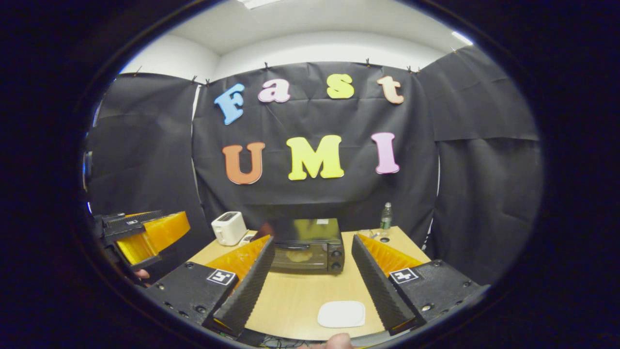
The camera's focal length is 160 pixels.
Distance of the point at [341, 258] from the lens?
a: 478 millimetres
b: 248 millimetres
a
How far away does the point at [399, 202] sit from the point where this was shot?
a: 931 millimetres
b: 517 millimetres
a
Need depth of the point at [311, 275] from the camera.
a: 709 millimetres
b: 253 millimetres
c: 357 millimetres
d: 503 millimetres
d
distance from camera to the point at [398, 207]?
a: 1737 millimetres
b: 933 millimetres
b
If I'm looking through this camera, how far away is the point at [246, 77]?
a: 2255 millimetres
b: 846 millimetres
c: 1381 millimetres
b
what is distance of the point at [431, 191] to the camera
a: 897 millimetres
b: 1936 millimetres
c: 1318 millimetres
a
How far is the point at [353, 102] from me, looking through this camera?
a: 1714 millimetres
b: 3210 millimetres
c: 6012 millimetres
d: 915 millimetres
d
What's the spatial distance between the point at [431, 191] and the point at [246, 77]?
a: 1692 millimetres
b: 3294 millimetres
a
